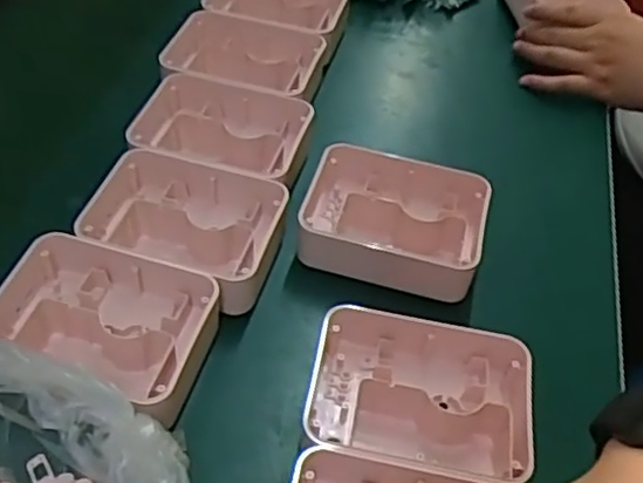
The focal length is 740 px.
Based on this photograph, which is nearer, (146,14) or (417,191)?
(417,191)

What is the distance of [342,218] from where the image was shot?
54.3cm

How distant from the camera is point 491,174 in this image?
70.0 cm

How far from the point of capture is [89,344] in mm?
469

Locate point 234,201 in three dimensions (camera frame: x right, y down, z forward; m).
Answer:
(-0.064, -0.030, 0.550)

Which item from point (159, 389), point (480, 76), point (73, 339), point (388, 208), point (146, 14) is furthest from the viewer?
point (146, 14)

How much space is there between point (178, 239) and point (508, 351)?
239 millimetres

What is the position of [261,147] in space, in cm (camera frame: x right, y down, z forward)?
(-4.6, -7.3, 57.1)

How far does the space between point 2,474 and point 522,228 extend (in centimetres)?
49.2

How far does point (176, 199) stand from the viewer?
1.808ft

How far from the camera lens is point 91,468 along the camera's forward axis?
39.1cm

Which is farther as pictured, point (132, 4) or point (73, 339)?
point (132, 4)

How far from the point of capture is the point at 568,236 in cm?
69.6

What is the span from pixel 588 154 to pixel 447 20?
213 mm

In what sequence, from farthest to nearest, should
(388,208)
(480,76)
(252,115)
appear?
(480,76) → (252,115) → (388,208)

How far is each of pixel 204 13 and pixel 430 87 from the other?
0.22m

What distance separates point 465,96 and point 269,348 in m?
0.34

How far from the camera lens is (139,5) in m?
0.82

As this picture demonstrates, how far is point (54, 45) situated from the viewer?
83.0 cm

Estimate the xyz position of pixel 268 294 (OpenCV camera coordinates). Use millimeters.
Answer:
(-37, 38, 523)

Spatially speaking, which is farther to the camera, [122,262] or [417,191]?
[417,191]

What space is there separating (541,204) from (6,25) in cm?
60.5

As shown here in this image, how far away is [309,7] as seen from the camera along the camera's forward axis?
68.0 cm
